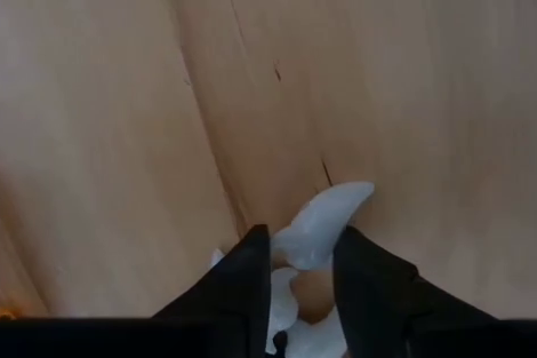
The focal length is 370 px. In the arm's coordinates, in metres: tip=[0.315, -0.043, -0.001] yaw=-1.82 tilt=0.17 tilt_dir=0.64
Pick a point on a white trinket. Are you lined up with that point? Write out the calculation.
White trinket: at (320, 220)
Spot straight below the gripper: (310, 246)
Offset right in the picture: about 0.003 m
Offset up in the picture: about 0.008 m
Picture right, in the arm's axes = (cos(yaw), sin(yaw)) = (cos(-1.82), sin(-1.82)) = (-0.247, -0.969)
Picture up, in the arm's axes = (-sin(yaw), cos(yaw)) = (0.969, -0.247)
Move = offset right * picture right + offset up * picture up = 0.003 * (-0.247, -0.969) + 0.008 * (0.969, -0.247) = (0.007, -0.005) m
Goal = tip + move = (0.315, -0.043) + (0.007, -0.005) = (0.322, -0.048) m
Distance to move = sqrt(0.007^2 + (-0.005)^2) = 0.009 m
Lined up (within 0.02 m)? 0.009 < 0.02, so yes
